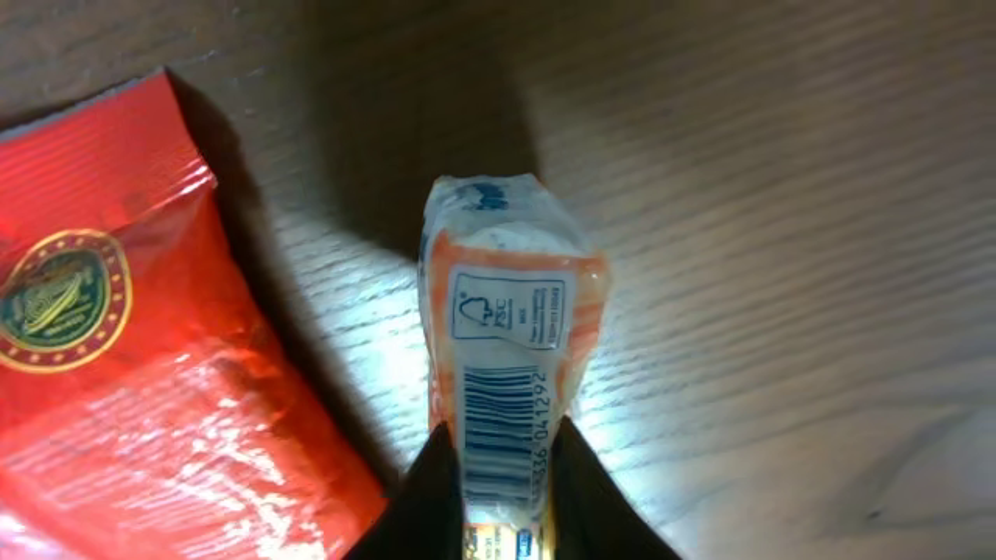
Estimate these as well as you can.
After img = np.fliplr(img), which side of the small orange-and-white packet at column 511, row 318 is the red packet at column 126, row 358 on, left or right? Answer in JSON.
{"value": "right"}
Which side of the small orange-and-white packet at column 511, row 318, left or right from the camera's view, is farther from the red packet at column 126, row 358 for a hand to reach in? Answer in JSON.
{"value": "right"}
